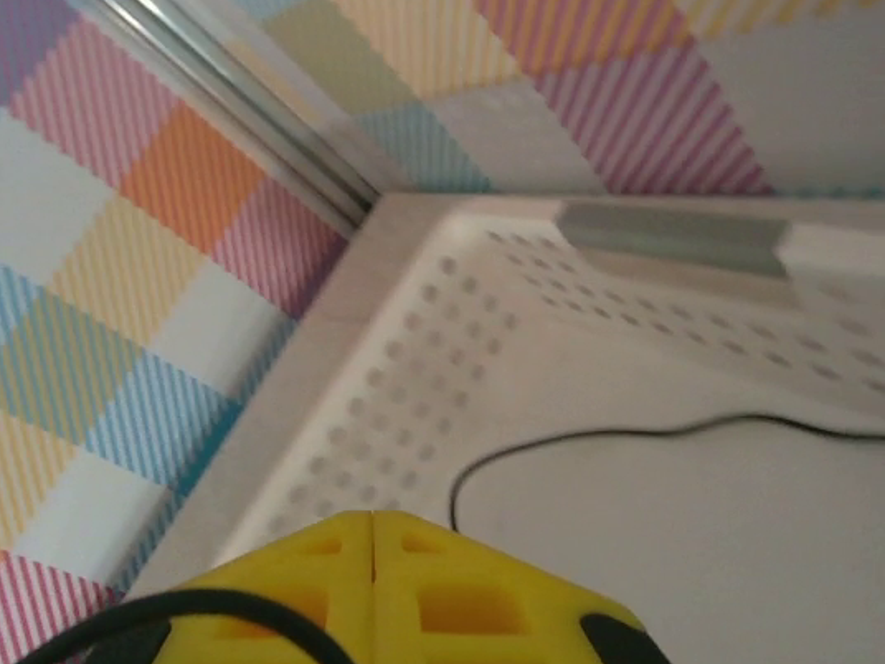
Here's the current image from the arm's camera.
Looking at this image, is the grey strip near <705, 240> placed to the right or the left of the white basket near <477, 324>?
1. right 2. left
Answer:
1
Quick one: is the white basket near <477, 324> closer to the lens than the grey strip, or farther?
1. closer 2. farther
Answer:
2
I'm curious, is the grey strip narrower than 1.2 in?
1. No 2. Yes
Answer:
2
